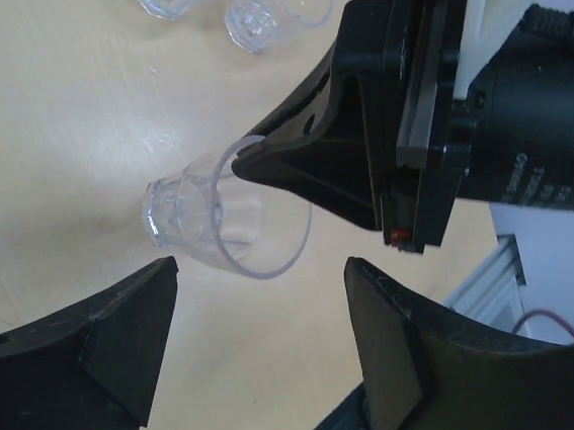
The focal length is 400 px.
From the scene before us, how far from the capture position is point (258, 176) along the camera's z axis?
183 mm

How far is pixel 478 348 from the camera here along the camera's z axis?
65 mm

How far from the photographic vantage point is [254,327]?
12.79 inches

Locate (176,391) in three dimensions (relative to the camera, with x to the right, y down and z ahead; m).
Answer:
(-0.079, 0.127, 0.279)

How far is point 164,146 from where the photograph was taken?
28.7 centimetres

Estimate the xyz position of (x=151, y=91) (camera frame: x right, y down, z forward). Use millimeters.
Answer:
(-98, -89, 284)

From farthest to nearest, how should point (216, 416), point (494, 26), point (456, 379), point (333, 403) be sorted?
point (333, 403) > point (216, 416) > point (494, 26) > point (456, 379)

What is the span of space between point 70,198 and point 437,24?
231mm

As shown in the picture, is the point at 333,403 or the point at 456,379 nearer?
the point at 456,379

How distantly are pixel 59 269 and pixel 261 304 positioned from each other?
0.157 metres

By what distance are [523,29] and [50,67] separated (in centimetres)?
25.5

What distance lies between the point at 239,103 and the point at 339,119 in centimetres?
23.1

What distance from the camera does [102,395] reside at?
8.7 centimetres

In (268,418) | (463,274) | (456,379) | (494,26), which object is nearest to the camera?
(456,379)

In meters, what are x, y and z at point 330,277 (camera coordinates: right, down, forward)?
(0.042, 0.061, 0.385)

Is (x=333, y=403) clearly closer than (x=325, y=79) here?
No

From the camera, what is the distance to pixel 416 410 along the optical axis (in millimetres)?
80

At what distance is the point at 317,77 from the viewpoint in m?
0.144

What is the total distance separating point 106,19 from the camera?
267 mm

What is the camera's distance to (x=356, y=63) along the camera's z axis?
3.57 inches

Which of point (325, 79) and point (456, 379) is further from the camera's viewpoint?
point (325, 79)

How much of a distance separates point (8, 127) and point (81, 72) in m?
0.058

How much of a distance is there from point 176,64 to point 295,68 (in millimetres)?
122
